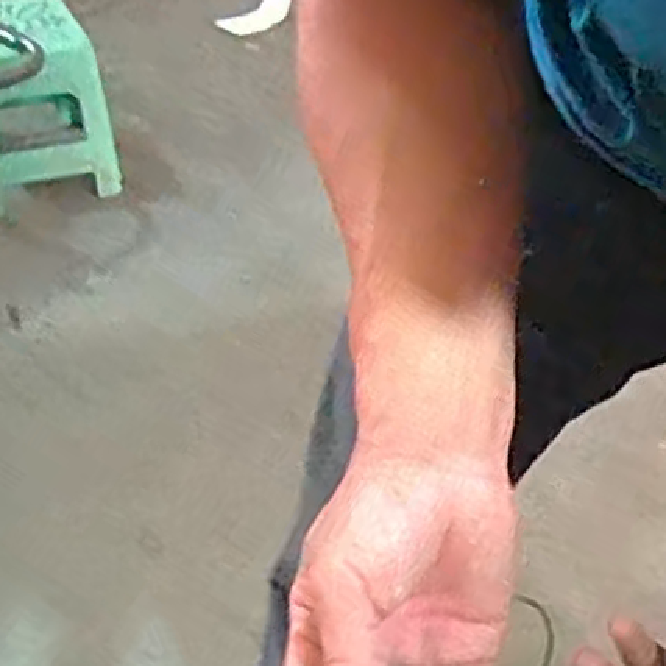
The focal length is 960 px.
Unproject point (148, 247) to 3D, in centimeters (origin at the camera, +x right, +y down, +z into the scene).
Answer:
(-30.4, -14.0, 160.3)

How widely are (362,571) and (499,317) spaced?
0.116 m

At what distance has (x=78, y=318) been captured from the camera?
147.0 cm

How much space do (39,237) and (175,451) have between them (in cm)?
50.0

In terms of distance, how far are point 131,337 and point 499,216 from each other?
3.784 feet

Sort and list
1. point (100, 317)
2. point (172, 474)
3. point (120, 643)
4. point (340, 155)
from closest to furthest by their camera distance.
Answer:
point (340, 155)
point (120, 643)
point (172, 474)
point (100, 317)

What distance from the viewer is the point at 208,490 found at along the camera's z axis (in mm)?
1262

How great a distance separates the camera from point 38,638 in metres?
1.125

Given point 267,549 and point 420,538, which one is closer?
point 420,538

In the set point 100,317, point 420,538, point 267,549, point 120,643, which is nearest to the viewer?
point 420,538

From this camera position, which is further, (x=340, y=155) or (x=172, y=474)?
(x=172, y=474)

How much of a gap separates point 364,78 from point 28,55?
1.284 metres

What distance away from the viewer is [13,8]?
1.662 metres

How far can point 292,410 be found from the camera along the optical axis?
1.362m

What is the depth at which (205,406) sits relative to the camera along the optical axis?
140.6cm

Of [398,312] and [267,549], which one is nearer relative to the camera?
[398,312]

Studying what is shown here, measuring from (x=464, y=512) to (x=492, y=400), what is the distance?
0.152 feet

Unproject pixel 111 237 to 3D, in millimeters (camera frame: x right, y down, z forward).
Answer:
(-365, -155, 1601)

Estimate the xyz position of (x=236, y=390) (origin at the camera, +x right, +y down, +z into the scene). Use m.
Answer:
(-0.144, 0.087, 1.426)

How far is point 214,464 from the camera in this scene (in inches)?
51.25

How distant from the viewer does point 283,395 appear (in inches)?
55.79

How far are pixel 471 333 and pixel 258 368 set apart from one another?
1110mm

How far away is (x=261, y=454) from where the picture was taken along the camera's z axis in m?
1.333
